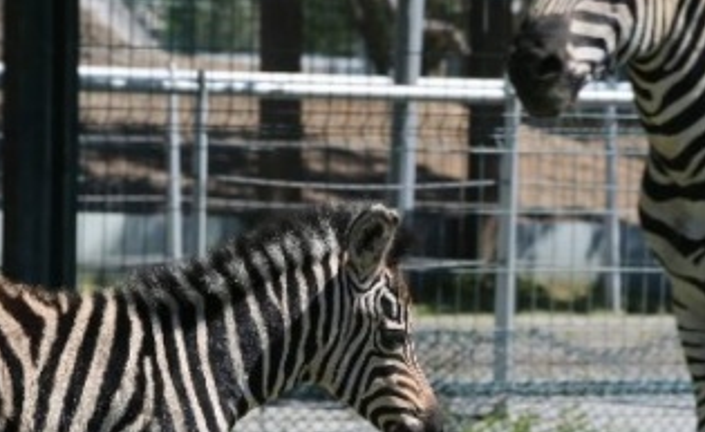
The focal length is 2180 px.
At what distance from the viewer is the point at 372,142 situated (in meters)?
11.0

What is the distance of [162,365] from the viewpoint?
19.2ft

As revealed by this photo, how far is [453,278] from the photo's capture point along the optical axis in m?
11.0

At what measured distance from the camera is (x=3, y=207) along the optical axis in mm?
9810

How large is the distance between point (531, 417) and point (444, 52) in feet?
7.33

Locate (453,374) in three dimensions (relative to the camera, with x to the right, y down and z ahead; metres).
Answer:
(0.50, 0.79, 10.78)

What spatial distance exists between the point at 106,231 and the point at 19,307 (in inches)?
213

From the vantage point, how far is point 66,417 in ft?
18.6

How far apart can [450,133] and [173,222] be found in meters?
1.49

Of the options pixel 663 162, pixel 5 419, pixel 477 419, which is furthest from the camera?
pixel 477 419

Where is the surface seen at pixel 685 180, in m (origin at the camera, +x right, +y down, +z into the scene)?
(1.23, -0.13, 8.05)

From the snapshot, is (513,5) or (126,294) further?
(513,5)

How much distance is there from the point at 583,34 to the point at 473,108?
3239 millimetres

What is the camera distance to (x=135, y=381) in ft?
19.0

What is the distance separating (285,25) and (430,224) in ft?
4.37

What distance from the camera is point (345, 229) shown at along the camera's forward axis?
240 inches

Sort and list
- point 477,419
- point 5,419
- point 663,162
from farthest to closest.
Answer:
point 477,419 > point 663,162 > point 5,419

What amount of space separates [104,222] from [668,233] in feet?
12.4

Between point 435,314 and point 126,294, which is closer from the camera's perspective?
point 126,294

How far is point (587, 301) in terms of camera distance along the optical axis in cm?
1106

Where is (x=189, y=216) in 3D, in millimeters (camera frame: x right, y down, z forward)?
(-884, 0, 11786)

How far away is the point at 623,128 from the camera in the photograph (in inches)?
446
